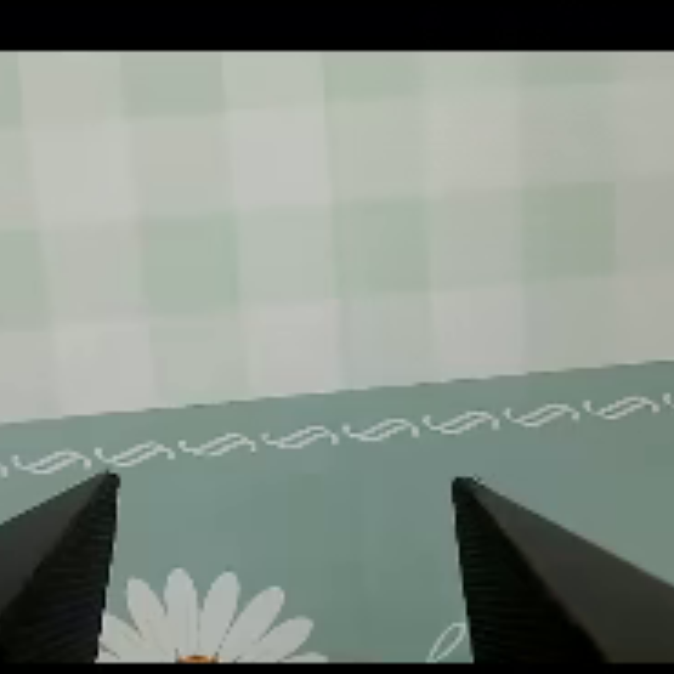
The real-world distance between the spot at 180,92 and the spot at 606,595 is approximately 296 millimeters.
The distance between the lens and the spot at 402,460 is 371 millimeters.
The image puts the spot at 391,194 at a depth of 355 millimeters.
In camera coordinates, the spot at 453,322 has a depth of 365 millimeters.
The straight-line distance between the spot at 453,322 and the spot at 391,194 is 58 millimeters.
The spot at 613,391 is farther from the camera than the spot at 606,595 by 291 millimeters.
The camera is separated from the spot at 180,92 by 342 millimeters.
